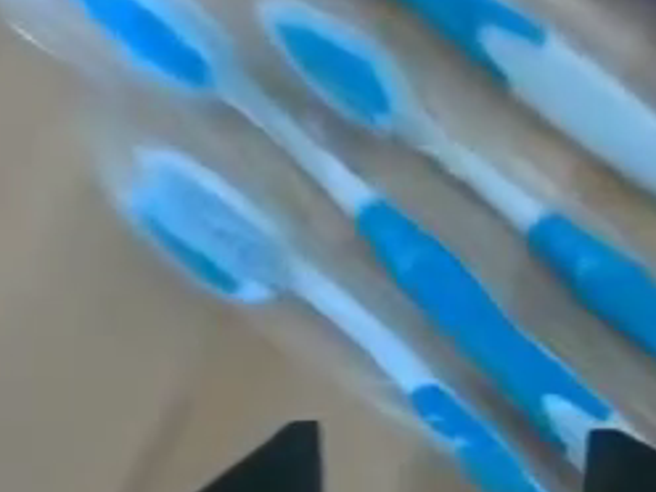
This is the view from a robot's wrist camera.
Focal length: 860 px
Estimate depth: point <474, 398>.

204 millimetres

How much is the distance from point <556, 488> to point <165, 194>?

117 millimetres

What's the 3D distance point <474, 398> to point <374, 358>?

26 millimetres

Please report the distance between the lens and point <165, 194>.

199 millimetres

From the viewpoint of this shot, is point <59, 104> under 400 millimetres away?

Yes

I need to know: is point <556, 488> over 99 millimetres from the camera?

Yes

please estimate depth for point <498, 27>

210 millimetres

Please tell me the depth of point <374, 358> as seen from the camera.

203 millimetres

